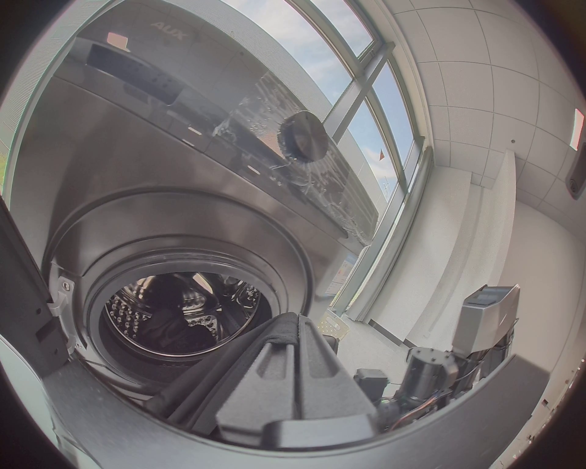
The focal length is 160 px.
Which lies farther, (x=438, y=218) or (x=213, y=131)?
(x=438, y=218)

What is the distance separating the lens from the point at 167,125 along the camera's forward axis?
9.2cm

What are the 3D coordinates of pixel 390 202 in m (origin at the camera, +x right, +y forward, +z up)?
(1.314, 1.910, 0.423)

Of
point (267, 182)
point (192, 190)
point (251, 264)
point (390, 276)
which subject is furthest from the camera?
point (390, 276)

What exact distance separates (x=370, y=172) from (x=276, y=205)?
5.193 ft

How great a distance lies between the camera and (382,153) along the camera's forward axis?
1.425 m

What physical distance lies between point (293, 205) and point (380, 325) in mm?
2517

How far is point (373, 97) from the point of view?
97.4cm

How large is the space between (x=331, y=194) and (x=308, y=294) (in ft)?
0.654

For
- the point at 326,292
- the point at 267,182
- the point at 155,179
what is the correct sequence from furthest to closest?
the point at 326,292 → the point at 267,182 → the point at 155,179

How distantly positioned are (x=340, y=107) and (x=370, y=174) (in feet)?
2.614

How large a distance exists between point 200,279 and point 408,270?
2.390 metres

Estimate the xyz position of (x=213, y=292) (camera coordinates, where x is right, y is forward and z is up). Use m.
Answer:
(-0.284, 0.513, -0.211)

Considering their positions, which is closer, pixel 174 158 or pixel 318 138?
pixel 174 158

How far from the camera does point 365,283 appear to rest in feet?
6.352

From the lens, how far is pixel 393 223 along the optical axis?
6.382ft

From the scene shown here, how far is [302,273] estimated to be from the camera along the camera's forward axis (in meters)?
0.274

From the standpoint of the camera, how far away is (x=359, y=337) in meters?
1.508

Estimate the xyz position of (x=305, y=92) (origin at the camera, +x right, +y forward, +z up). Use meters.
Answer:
(0.081, 0.798, 0.902)

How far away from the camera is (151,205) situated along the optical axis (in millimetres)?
115

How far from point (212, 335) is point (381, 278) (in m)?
2.059

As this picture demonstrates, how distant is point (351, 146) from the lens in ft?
3.743

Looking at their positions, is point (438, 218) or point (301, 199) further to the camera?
point (438, 218)
